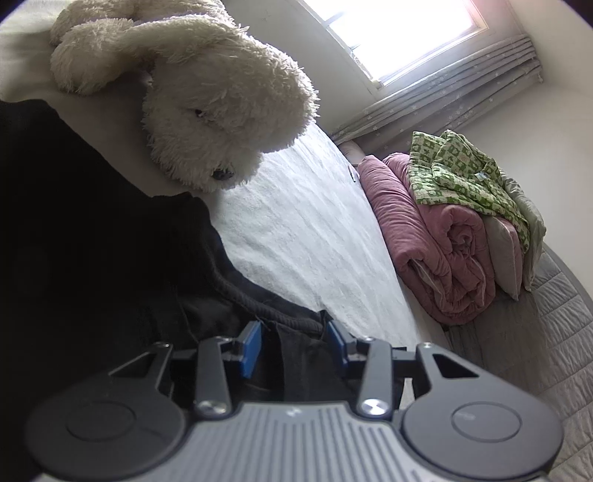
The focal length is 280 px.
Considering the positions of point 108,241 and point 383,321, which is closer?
point 108,241

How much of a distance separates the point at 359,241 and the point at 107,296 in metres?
0.481

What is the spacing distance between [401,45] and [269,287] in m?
2.500

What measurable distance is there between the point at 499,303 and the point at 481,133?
5.572ft

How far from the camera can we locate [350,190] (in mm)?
779

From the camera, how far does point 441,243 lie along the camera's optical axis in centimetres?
70.6

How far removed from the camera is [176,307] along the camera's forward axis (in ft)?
0.408

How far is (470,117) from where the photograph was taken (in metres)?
1.756

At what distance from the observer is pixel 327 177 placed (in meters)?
0.610

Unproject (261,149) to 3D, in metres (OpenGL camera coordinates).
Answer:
(-0.023, 0.082, -0.193)

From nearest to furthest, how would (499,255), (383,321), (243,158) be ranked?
(243,158), (383,321), (499,255)

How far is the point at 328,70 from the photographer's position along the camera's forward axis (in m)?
1.733

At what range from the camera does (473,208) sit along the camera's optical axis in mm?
676

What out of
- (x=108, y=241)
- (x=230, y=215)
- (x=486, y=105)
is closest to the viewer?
(x=108, y=241)

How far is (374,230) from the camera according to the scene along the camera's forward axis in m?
0.722

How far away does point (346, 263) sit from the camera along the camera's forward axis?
0.384 meters

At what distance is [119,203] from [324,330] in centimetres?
18.3

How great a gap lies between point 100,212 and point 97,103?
0.101 m

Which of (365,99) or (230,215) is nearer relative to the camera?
(230,215)

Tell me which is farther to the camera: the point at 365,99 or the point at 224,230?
the point at 365,99

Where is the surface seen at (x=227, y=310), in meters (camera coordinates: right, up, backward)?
(-0.037, -0.028, -0.152)

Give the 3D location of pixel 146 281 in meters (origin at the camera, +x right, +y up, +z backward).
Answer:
(-0.069, -0.009, -0.118)

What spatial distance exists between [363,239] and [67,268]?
53.5cm
